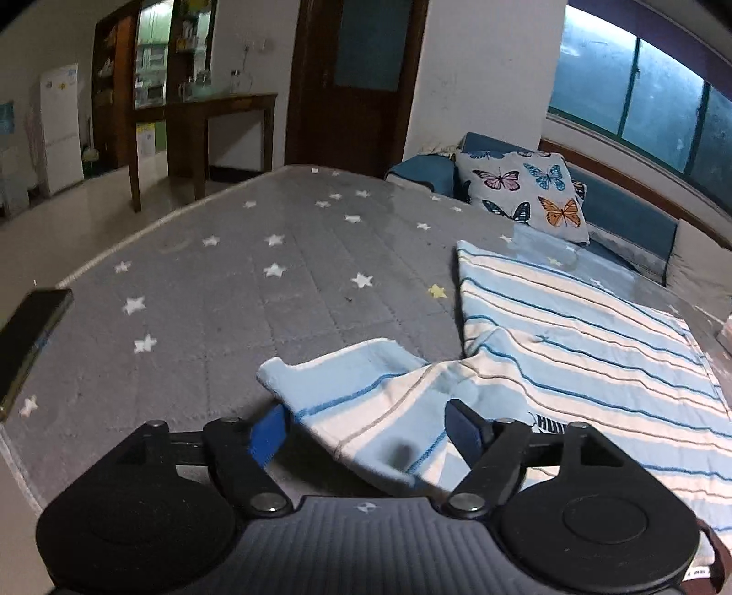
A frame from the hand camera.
how far is the spot at (497,429) from the spot at (607,188) in real life
Give it in centimeters. No need to be exact.
194
how far is the spot at (258,162) from the spot at (256,235) in real life
Give it in centimeters. No need to be exact.
229
how far is the spot at (540,331) from the spot at (267,126) in real life
Give it in centimeters. No need to be exact.
241
Find the depth of the spot at (540,331). Give it in centimeters. No need to be exact.
31
i need the depth for the spot at (267,126)
Give it in centimeters. No need to be exact.
205
Find the distance between the spot at (497,429) and the camera. Give it in centimeters. No need to be exact.
11
Need to know if the spot at (258,162) is further from the camera than the spot at (607,188). True or false?
true
How far back from the lens is the spot at (256,235) (centimeters)? No need to be exact.
39
